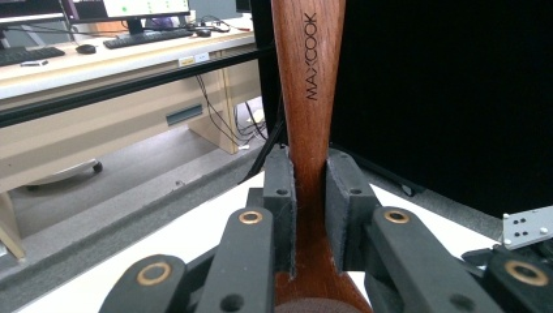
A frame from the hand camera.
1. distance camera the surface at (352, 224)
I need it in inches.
about 3.1 in
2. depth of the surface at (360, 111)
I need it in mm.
about 1331 mm
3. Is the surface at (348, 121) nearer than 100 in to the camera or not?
yes
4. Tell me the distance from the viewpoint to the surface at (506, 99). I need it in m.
about 0.875 m
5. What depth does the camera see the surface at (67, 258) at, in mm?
about 1190 mm
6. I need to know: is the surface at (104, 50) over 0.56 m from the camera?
yes
